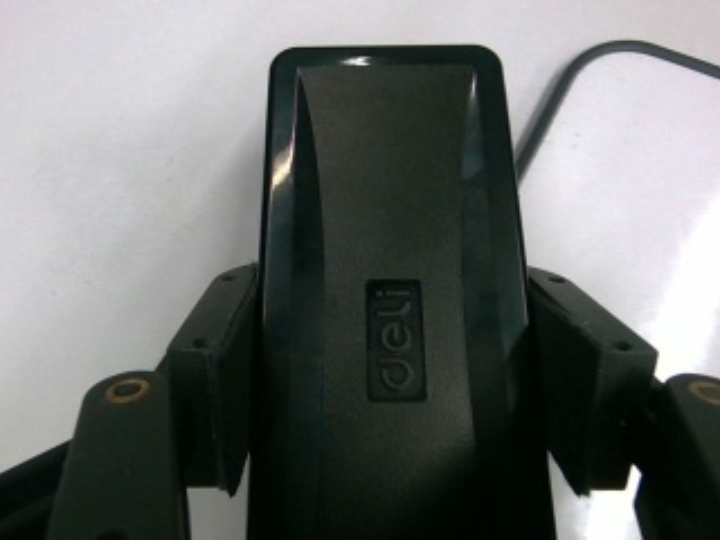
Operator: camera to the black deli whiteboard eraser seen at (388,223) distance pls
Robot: That's 8.3 cm.
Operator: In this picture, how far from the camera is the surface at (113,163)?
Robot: It's roughly 14.1 cm from the lens.
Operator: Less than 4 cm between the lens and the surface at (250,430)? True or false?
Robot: false
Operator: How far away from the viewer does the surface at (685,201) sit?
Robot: 12.2 cm, roughly.
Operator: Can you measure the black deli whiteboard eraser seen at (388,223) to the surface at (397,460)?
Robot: approx 3.7 cm
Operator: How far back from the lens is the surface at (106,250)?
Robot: Looks like 13.3 cm.
